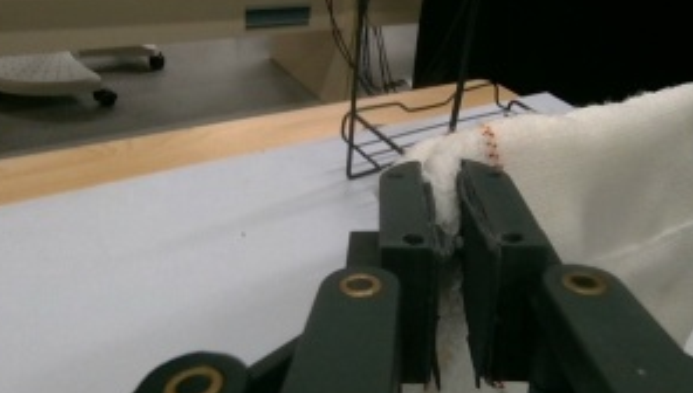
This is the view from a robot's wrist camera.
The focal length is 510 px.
[INFO] pixel (129, 61) farther than pixel (22, 8) by (centimetres): 82
[INFO] pixel (520, 270) depth from viewpoint (centimetres): 7
[INFO] further back: pixel (45, 359) or the white cloth at (593, 185): pixel (45, 359)
